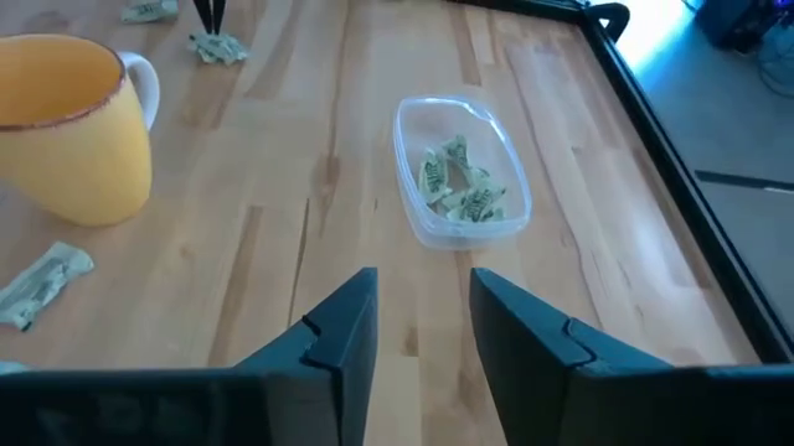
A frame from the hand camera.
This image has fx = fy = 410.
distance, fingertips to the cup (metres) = 0.21
